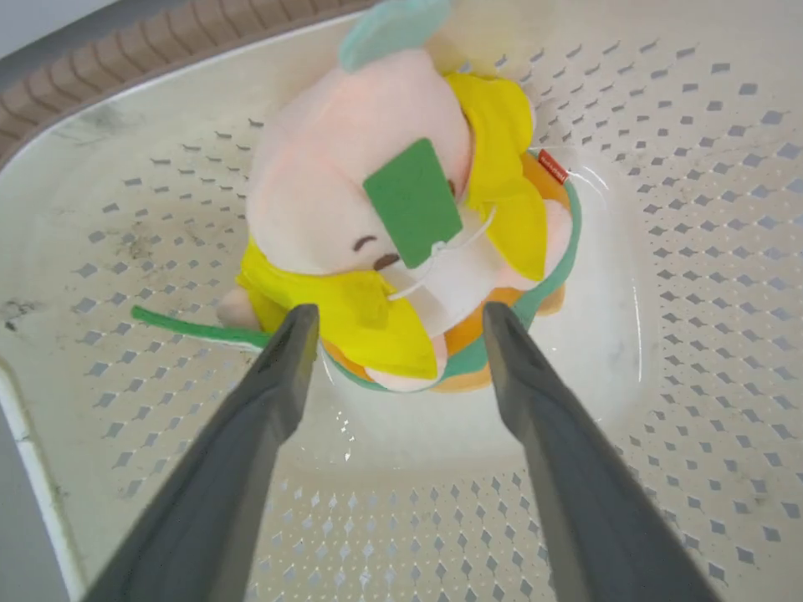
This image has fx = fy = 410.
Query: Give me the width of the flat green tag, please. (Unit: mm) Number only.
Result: 21
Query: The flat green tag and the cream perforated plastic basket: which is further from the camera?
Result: cream perforated plastic basket
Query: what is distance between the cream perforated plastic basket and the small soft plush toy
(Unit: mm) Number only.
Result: 178
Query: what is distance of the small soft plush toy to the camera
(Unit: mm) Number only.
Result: 109
